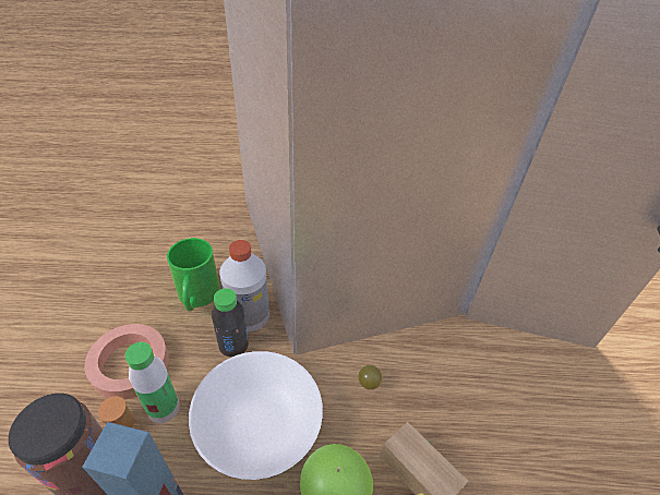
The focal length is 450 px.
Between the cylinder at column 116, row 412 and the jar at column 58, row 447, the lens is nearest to the jar.
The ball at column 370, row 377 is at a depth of 61.9cm.
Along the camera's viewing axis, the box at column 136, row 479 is 37.6cm out.
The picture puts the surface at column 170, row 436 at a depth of 57.4cm.
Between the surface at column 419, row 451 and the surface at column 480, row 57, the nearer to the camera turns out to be the surface at column 480, row 57.
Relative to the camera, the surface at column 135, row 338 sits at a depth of 66.4cm.
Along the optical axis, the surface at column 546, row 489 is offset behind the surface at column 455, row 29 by 16.3cm.
